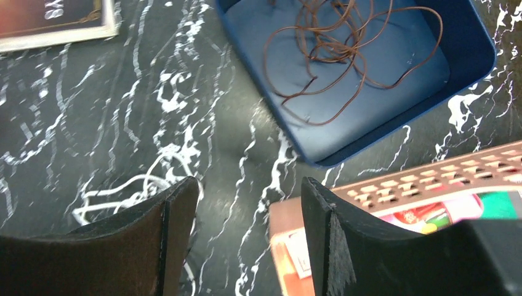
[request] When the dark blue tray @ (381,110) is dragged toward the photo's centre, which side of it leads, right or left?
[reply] Left
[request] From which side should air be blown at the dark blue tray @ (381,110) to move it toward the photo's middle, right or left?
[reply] Right
